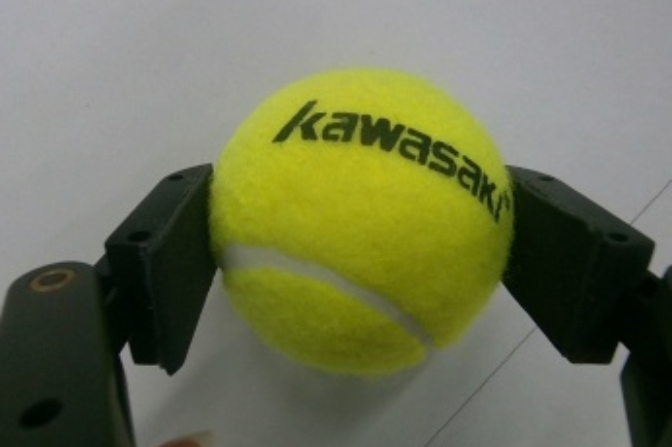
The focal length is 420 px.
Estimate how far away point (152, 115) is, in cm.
13.1
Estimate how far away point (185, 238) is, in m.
0.085
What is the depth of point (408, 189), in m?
0.076
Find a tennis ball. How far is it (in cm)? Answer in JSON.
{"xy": [360, 187], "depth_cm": 7.6}
